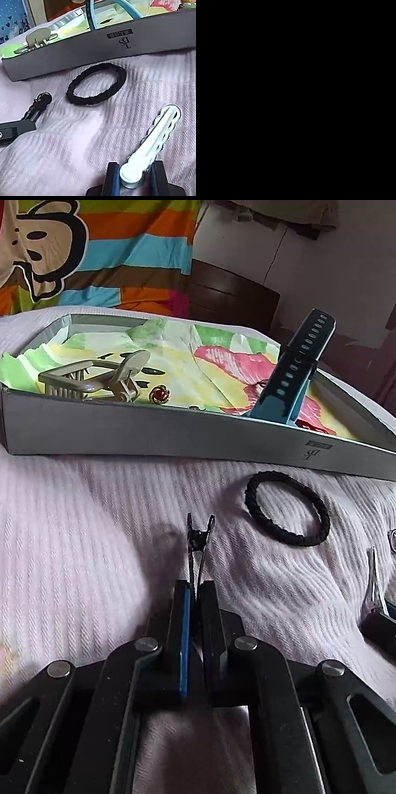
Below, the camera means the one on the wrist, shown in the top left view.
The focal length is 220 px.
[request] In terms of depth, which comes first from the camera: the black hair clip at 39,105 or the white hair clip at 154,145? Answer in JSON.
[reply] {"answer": "white hair clip"}
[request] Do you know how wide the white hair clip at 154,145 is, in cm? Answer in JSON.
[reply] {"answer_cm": 1.2}
